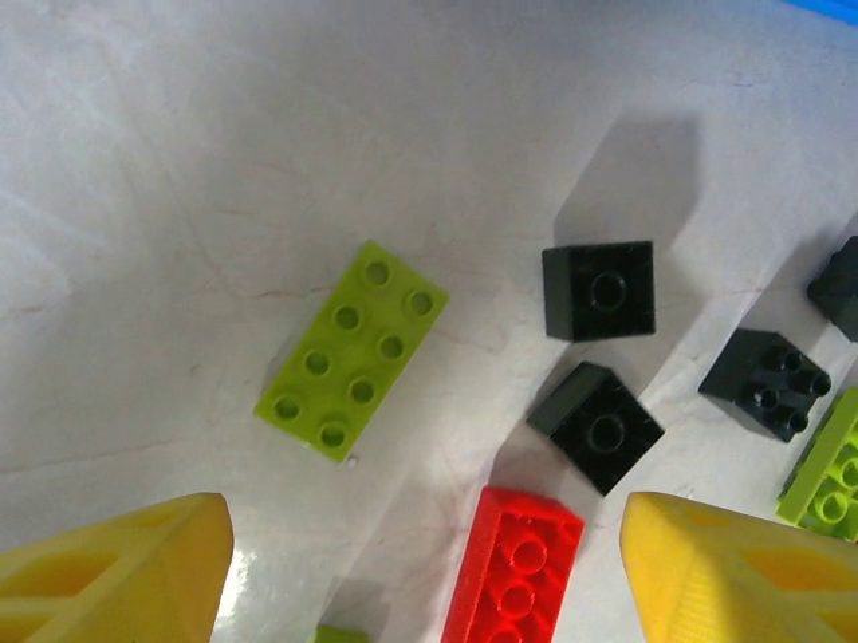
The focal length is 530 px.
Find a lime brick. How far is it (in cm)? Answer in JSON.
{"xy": [351, 351], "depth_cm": 16.0}
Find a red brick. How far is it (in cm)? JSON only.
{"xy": [516, 569], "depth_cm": 17.4}
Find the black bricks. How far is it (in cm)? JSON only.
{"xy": [599, 290], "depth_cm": 17.3}
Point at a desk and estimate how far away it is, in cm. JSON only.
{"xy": [162, 161], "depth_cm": 16.3}
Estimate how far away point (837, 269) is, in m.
0.205
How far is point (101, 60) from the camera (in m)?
0.157
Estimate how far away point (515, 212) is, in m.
0.187
